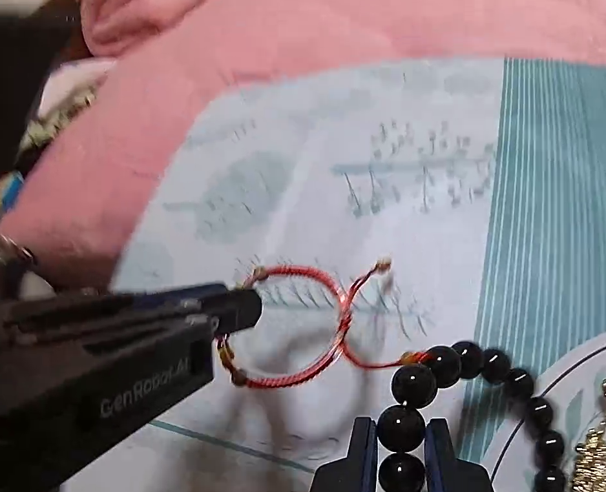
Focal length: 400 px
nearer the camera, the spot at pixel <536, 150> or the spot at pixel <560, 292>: the spot at pixel <560, 292>
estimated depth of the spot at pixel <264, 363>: 18.5 cm
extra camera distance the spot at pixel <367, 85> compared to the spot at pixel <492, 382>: 15.3 cm
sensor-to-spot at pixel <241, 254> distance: 23.1 cm
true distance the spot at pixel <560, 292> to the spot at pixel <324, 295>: 11.0 cm
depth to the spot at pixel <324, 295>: 19.1 cm
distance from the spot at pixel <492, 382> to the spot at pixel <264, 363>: 10.6 cm
